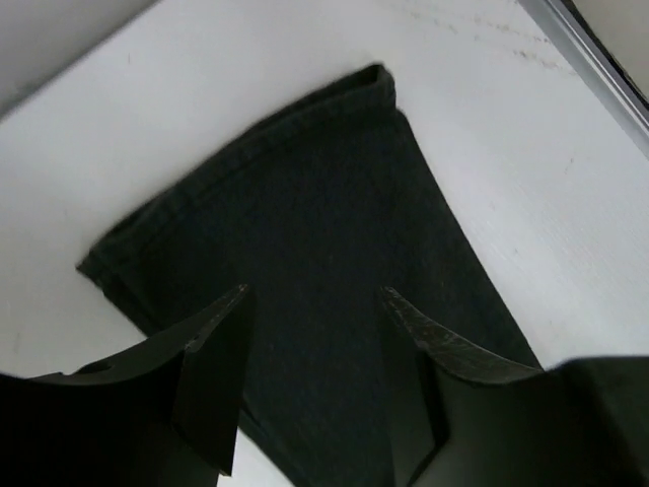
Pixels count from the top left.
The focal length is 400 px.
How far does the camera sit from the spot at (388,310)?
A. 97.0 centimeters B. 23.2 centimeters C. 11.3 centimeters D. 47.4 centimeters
C.
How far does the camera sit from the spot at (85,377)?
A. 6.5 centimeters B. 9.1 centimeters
A.
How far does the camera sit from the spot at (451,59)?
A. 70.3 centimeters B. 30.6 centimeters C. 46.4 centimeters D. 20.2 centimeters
B.
